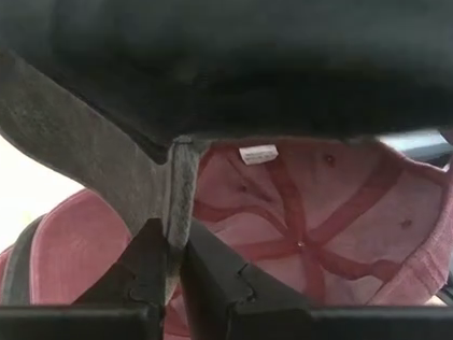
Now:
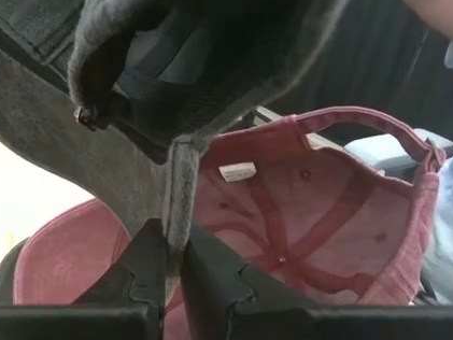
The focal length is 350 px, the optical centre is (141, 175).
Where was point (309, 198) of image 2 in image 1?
[331, 183]
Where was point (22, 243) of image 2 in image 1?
[39, 219]
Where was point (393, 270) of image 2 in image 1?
[424, 255]
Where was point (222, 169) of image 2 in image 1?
[242, 151]
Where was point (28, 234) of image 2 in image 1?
[46, 211]
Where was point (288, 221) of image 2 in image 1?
[309, 206]
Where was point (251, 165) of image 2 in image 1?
[272, 147]
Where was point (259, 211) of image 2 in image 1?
[279, 195]
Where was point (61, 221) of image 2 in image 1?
[79, 198]
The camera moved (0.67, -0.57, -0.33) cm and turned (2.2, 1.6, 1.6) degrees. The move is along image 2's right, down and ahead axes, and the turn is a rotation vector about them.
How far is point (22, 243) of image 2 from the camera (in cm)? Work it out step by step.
In image 1: (39, 219)
Lens distortion: small
Corrected for the turn = (39, 219) rotated by (-2.2, -1.6, -1.6) degrees = (29, 236)
Shift in x = 29 − 22 = 7 px, too small to triangulate
Depth by eye ≈ 26.6 cm
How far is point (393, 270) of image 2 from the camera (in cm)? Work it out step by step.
In image 1: (424, 255)
Lens distortion: small
Corrected for the turn = (424, 255) rotated by (-2.2, -1.6, -1.6) degrees = (413, 260)
Shift in x = 413 − 393 = 20 px
Pixels from centre = 413 − 141 = 272 px
Depth = (focal length × move right − pixels from centre × move ahead) ÷ shift = (350 × 0.67 − 272 × (-0.33)) ÷ 20 = (234.5 − (-89.76)) ÷ 20 = 324.26 ÷ 20 = 16.2 cm
